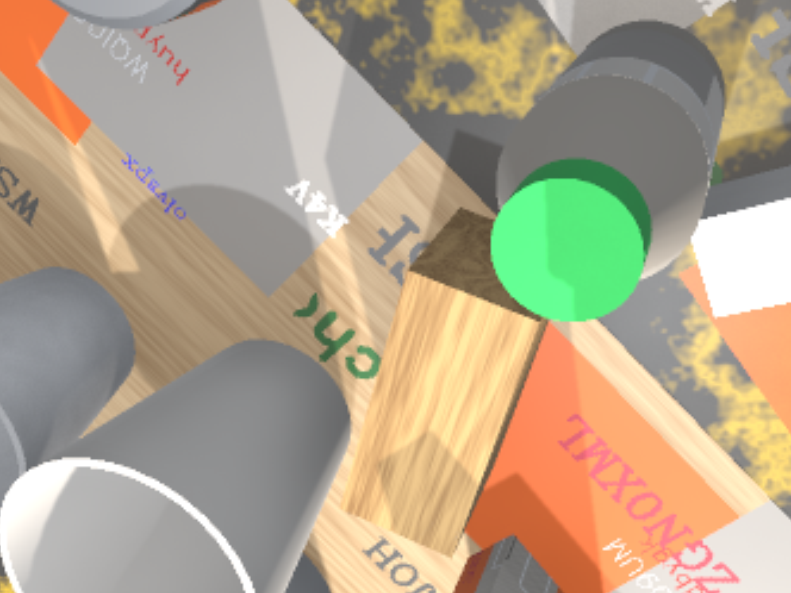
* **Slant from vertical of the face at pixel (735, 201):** 1 deg
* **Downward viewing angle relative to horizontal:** 58 deg
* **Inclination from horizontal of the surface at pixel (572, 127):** 67 deg
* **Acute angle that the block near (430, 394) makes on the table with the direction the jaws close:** 74 deg
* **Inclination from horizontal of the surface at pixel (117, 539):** 82 deg
